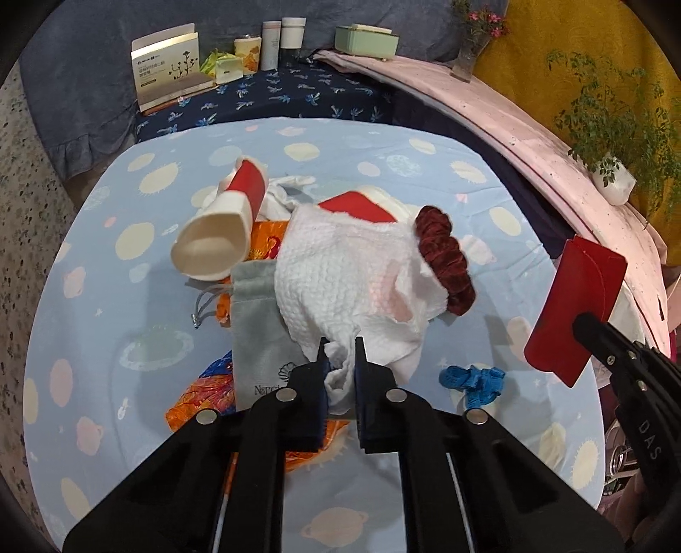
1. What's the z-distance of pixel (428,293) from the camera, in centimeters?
16.3
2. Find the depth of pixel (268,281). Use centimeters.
14.4
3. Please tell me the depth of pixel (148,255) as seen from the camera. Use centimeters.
20.4
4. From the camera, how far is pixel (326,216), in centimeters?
16.5
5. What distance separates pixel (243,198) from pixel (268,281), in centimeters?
4.9
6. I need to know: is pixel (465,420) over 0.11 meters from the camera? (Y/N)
N
